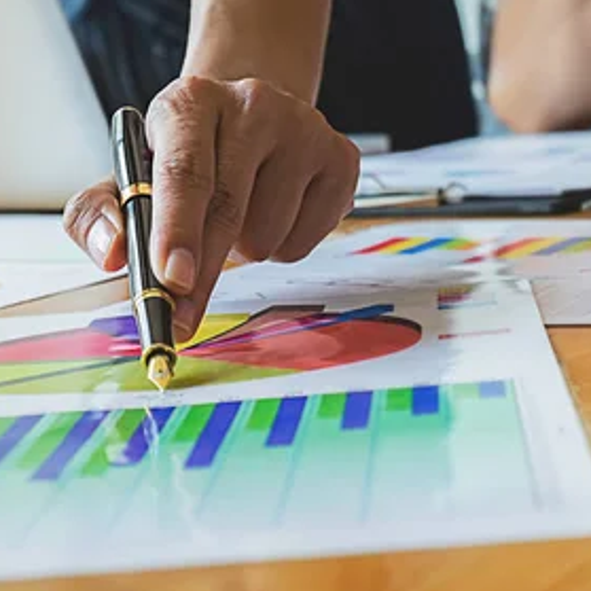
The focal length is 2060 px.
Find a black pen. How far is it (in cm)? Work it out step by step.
Position in the image: (140, 248)
Endpoints: (123, 109), (162, 390)
Span in the image = sqrt((162 - 123)**2 + (390 - 109)**2) = 284 px
Physical span ~ 13.0 cm
Depth = focal length * physical span / span in the image = 2060 * 13.0 / 284 = 94.3 cm
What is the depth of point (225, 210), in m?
0.990
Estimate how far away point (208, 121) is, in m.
1.020
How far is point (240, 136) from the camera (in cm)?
102.8
